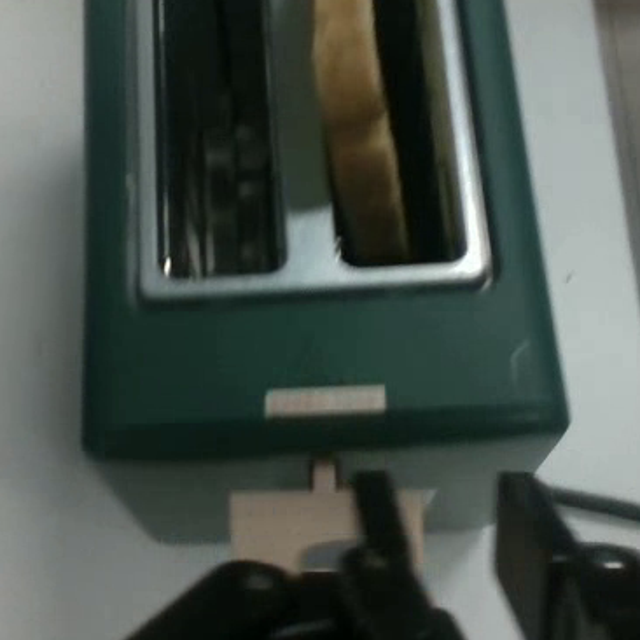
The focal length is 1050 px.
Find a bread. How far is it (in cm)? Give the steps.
Pixel: (345, 42)
Opposite edges: (319, 95), (383, 86)
Size in the image = sqrt((383 - 319)^2 + (95 - 86)^2) = 65 px
Actual size: about 1.5 cm
Distance = focal length * actual size / size in the image = 1050 * 1.5 / 65 = 24.2 cm
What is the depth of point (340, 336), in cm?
26.6
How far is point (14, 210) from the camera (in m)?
0.468
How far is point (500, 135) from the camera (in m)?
0.281
